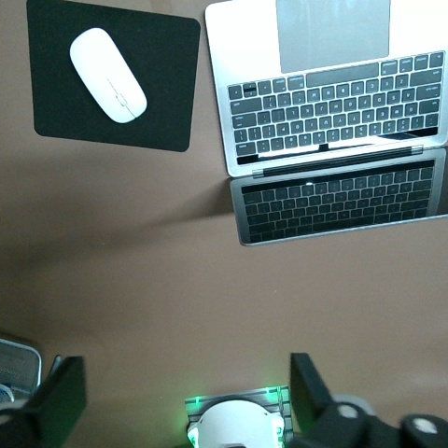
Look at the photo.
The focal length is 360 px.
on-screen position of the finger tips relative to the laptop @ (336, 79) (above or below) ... Below.
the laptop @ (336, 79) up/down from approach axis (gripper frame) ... Up 22.2 centimeters.
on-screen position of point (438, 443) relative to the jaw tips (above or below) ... Below.
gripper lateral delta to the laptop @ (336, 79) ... Right 16.6 centimeters.
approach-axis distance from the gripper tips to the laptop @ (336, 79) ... 30.8 centimeters.
